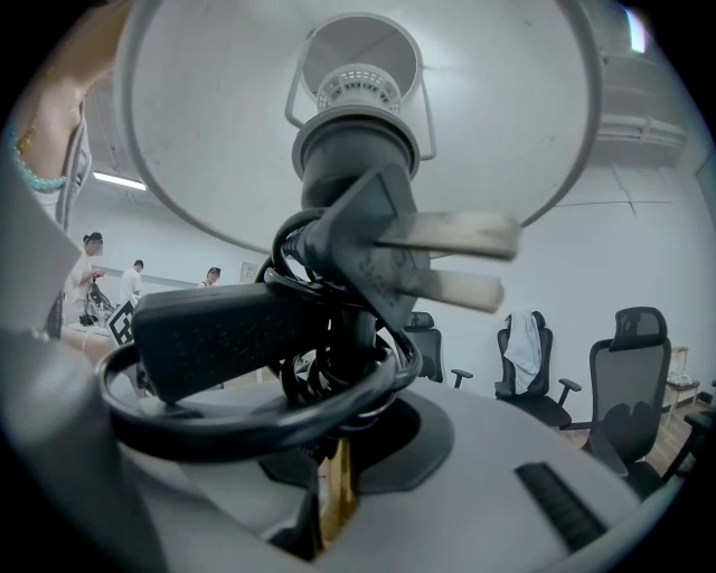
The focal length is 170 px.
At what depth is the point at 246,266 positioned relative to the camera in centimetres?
419.6

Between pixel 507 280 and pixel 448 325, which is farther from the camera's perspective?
pixel 448 325

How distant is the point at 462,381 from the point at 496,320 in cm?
66.3

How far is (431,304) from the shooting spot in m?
1.748

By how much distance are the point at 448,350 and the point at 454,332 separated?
0.643ft

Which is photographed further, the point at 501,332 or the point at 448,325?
the point at 448,325

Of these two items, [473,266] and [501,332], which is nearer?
[501,332]

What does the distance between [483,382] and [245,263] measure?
5437 millimetres

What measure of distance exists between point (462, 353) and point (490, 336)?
31.2cm

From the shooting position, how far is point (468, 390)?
1306 millimetres

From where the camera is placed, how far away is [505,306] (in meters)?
1.254

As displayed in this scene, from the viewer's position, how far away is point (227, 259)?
378.9cm

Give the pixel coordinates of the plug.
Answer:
(431, 252)

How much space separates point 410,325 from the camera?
169.0 cm

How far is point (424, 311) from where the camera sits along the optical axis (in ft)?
5.869

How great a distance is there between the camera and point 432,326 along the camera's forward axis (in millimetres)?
1656

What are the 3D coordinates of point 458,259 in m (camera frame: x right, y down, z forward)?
(1.051, -0.278, 1.626)

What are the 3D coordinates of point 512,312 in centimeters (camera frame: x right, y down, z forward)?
(131.0, 23.3, 113.2)
